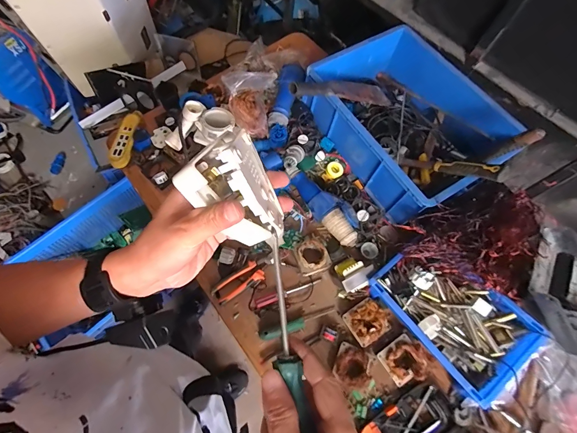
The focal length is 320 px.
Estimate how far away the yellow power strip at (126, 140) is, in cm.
97.4
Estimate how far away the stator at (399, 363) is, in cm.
71.7
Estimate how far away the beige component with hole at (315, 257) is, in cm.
81.5
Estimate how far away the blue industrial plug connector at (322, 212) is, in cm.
84.7
